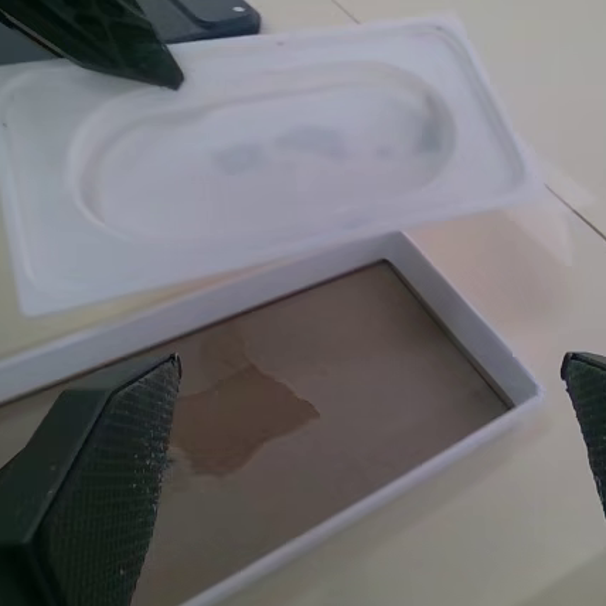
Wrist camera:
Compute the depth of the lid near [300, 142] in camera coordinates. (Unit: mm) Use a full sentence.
The lid near [300, 142] sits 197 mm from the camera.

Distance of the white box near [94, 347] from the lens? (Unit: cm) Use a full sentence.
The camera sees the white box near [94, 347] at a depth of 20.0 cm.

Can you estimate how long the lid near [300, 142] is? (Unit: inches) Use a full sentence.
Based on the photo, the length of the lid near [300, 142] is estimated at 6.7 in.

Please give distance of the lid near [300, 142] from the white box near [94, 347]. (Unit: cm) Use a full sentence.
The lid near [300, 142] and the white box near [94, 347] sit about 10.4 cm from each other.

